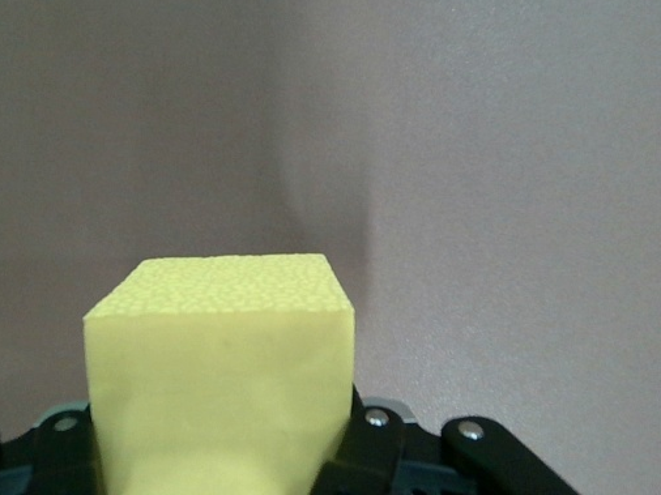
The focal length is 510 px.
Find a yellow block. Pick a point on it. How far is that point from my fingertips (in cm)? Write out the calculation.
Where the fingertips would meet: pixel (233, 367), depth ≈ 16.4 cm
Yellow block: pixel (221, 357), depth ≈ 10.6 cm
Ahead = object depth - fingertip depth = 10.6 - 16.4 = -5.8 cm
Right of the fingertips ≈ 0.1 cm
Down from the fingertips ≈ -2.3 cm
Total distance = √(ahead² + right² + down²) = √((-5.8)² + 0.1² + (-2.3)²) = 6.2 cm
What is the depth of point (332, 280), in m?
0.133
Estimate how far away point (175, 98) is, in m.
0.200
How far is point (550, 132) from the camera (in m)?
0.185
